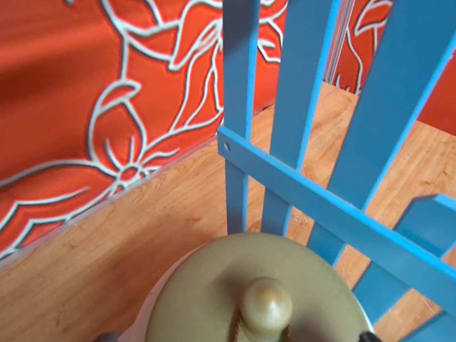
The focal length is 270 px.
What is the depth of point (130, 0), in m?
0.253
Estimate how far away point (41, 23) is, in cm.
21.5
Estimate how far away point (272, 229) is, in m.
0.187
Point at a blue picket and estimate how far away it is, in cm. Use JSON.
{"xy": [430, 16], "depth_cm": 8.0}
